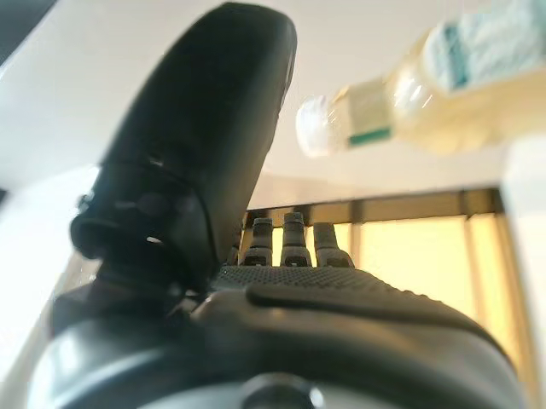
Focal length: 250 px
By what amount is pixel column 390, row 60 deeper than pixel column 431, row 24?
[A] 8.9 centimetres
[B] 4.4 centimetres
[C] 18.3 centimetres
[B] 4.4 centimetres
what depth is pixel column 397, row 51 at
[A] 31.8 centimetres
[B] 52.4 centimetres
[A] 31.8 centimetres
